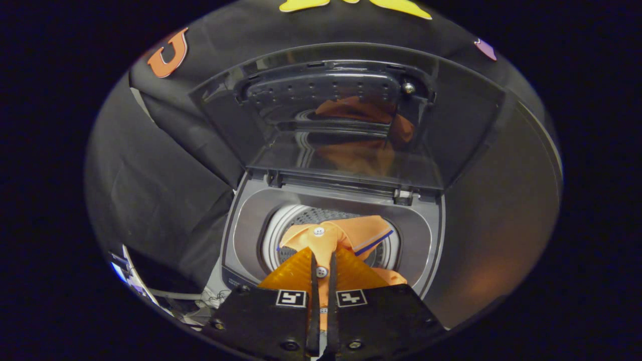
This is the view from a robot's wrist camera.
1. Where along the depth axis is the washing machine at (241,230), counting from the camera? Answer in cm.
23.7 cm
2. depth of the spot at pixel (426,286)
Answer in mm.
144 mm
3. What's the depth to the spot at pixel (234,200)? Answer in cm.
24.6 cm
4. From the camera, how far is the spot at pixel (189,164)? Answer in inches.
25.7 in
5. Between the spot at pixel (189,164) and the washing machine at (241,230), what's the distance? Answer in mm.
773 mm
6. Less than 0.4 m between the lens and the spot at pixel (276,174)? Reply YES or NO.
YES
